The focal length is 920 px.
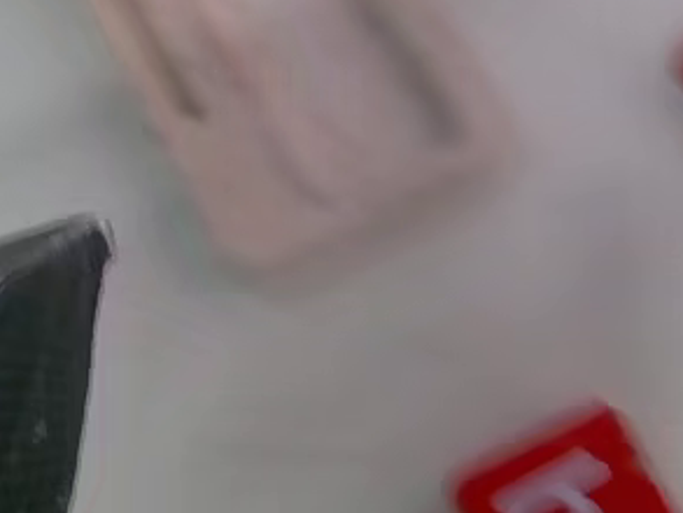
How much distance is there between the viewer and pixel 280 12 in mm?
178

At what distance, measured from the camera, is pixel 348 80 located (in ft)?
0.571

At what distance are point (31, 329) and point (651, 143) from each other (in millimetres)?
128

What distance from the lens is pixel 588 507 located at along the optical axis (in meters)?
0.135

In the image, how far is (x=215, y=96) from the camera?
0.563ft

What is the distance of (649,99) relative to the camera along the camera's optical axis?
6.86 inches

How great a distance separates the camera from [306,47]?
0.577ft

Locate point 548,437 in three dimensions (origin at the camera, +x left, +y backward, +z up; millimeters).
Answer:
(-31, -141, -27)

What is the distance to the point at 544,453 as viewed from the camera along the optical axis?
13.9cm

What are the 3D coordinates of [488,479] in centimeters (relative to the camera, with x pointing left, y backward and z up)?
(-2.2, -13.9, -3.3)

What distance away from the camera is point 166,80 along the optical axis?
0.173 m

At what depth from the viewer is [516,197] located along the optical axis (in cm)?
16.7

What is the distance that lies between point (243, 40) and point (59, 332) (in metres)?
0.101

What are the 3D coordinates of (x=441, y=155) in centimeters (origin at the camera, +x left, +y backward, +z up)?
(-1.9, -17.0, 1.9)

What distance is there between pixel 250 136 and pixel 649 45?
3.17 inches
